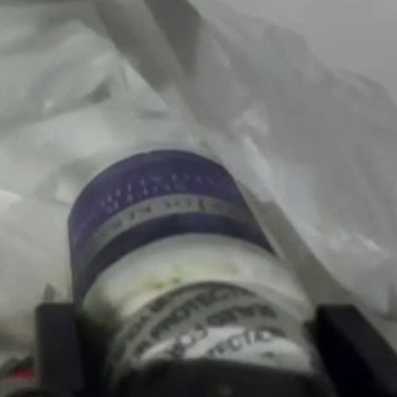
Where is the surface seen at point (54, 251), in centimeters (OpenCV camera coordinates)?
(-3.6, 1.3, 21.7)

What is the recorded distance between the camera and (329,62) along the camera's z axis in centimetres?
23.0

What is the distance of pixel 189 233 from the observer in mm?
162

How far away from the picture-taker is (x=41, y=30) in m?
0.17

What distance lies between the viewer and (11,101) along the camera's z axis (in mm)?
170

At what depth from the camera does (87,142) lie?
0.678 ft

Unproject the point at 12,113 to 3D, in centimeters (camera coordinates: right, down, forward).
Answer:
(-3.7, -1.7, 17.2)

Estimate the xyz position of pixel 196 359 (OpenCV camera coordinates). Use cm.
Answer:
(-0.1, 2.5, 13.9)

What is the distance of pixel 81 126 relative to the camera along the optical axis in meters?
0.20

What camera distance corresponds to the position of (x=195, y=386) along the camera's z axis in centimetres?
14.0

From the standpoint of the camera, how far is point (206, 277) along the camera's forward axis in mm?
151

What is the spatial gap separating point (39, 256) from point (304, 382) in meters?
0.10

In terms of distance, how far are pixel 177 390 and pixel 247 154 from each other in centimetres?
4.9

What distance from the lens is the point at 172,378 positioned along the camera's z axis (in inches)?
5.45
